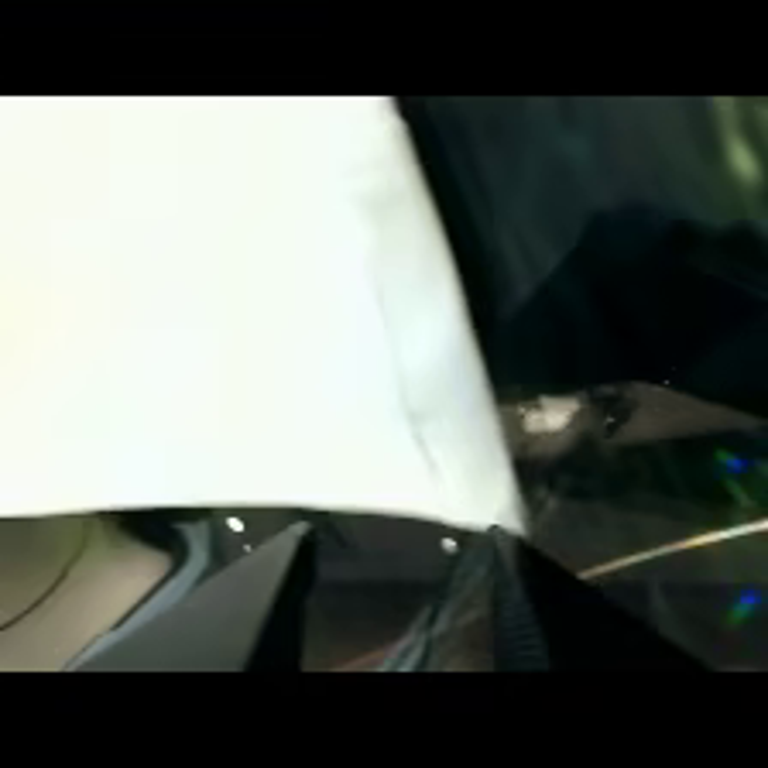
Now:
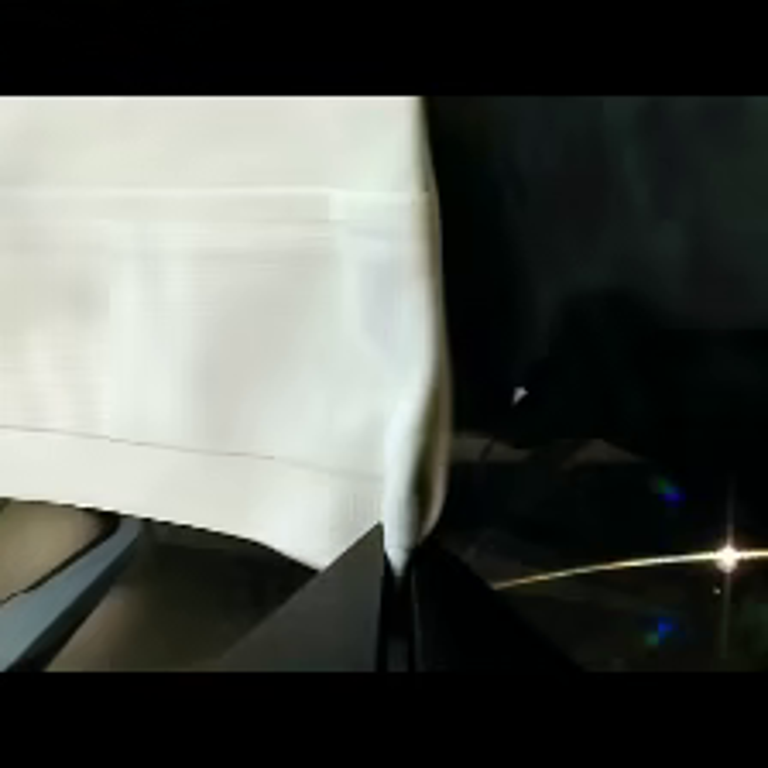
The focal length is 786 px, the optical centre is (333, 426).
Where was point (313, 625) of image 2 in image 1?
on the gripper
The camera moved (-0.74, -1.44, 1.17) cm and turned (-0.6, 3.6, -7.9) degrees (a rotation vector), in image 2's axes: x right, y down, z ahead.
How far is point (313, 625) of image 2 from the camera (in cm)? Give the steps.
Match in image 1: it moves with the camera, so can't triangulate
Depth by eye ≈ 11.6 cm
